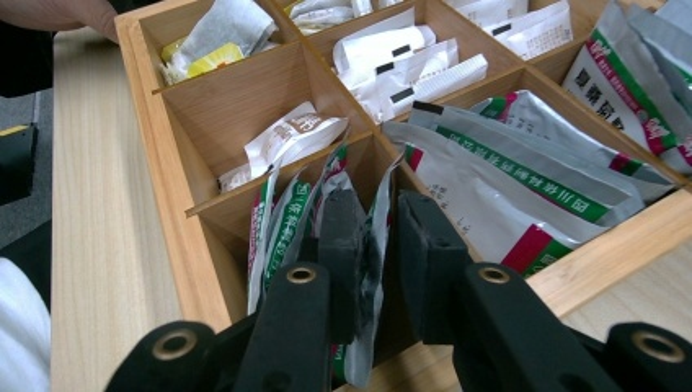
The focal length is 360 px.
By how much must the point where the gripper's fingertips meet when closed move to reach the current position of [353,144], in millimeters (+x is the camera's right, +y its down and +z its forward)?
(-6, -25, 16)

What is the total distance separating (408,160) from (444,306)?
7.4cm

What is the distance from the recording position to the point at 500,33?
0.173m

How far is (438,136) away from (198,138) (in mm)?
120

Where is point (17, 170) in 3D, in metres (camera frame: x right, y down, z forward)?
(-0.965, -0.073, 1.036)

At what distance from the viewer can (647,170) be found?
109 mm

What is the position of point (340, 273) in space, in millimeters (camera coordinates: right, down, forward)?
(-1, 15, 70)

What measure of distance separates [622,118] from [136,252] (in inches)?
9.24

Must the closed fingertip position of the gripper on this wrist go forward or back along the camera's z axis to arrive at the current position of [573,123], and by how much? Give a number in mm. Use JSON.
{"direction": "forward", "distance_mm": 18}

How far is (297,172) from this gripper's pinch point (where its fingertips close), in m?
0.030

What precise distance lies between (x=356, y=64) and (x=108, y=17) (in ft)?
0.622

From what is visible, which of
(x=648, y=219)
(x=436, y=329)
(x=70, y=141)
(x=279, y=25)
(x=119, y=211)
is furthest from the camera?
(x=70, y=141)

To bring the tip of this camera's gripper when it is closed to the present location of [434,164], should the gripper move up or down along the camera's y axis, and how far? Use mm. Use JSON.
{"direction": "up", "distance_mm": 18}

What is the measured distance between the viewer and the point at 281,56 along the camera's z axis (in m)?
0.166

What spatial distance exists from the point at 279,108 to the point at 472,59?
98mm

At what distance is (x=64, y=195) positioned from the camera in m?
0.221

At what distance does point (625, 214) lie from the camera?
0.346ft

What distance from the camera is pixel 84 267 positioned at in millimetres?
191

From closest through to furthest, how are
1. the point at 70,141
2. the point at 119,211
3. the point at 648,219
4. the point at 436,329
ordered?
the point at 436,329 < the point at 648,219 < the point at 119,211 < the point at 70,141

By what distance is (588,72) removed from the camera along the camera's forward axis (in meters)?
0.143

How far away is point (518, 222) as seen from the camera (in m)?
0.112

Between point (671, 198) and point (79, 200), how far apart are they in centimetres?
28.5

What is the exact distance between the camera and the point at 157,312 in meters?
0.175

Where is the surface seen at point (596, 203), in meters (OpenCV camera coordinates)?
(0.079, 0.002, 0.110)

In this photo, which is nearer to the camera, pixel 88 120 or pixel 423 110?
pixel 423 110

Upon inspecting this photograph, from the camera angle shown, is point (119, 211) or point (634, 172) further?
point (119, 211)

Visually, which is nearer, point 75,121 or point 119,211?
point 119,211
